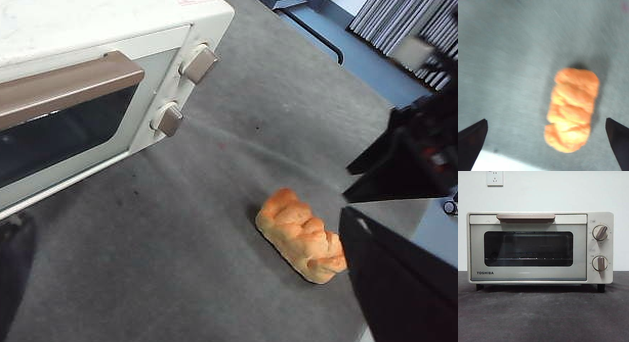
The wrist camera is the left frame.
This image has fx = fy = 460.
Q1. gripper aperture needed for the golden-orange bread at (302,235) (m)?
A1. approximately 0.06 m

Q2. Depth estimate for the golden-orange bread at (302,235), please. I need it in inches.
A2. approximately 19 in

